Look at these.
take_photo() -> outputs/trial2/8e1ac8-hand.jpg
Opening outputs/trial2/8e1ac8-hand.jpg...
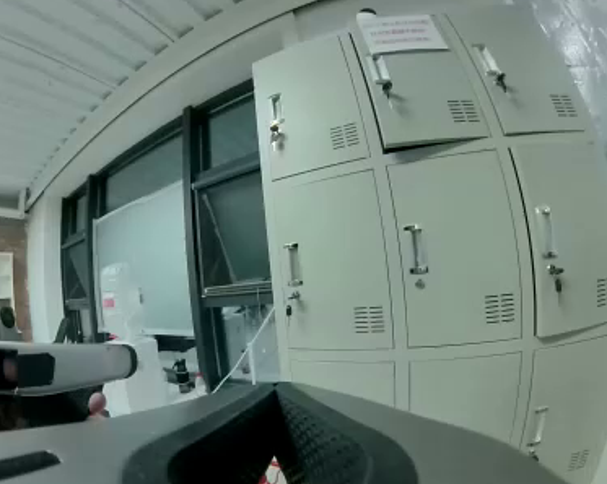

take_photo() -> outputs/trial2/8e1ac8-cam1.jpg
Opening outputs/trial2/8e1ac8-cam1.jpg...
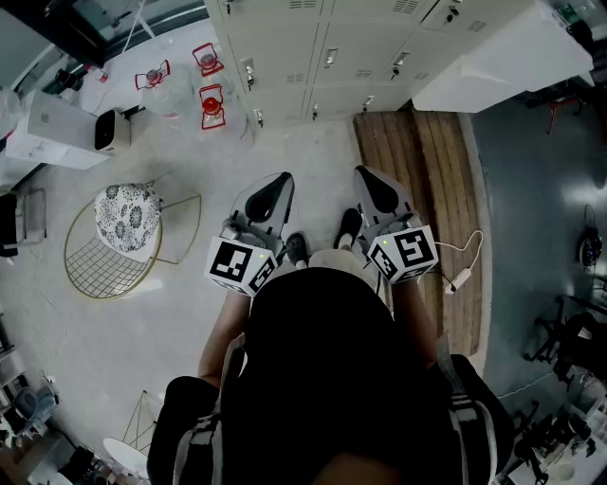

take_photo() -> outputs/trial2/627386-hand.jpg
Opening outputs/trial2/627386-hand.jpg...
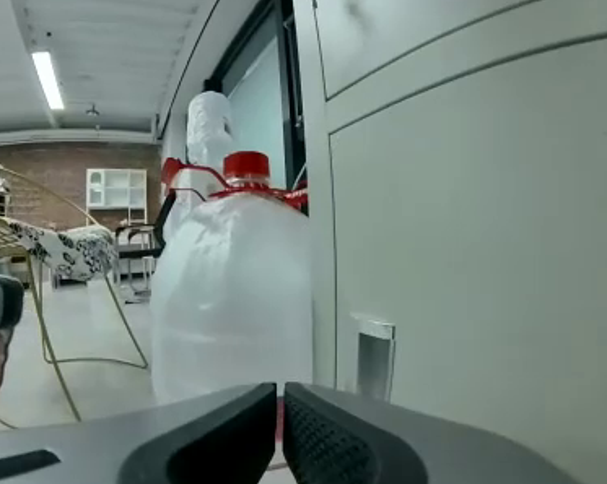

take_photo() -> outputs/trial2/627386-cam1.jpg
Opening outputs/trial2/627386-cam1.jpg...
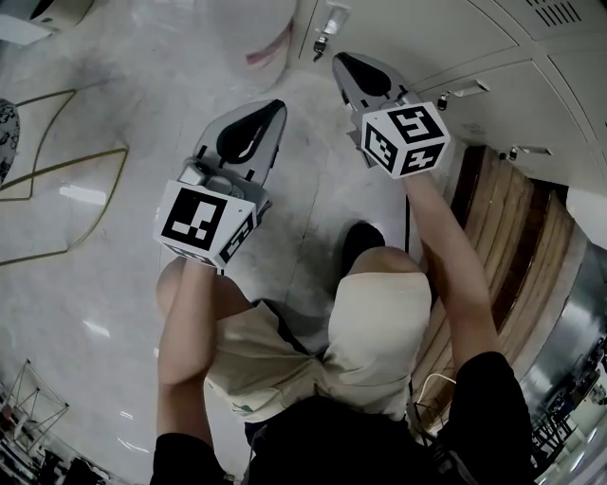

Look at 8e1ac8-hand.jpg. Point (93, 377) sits 0.11 m from the camera.
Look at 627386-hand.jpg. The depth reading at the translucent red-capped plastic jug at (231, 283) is 0.21 m.
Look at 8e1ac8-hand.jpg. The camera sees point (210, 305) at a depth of 1.57 m.
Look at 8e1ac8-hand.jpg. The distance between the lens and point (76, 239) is 2.39 m.
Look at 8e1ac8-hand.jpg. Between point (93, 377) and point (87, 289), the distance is 3.08 m.
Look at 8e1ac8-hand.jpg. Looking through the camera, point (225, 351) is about 1.65 m away.
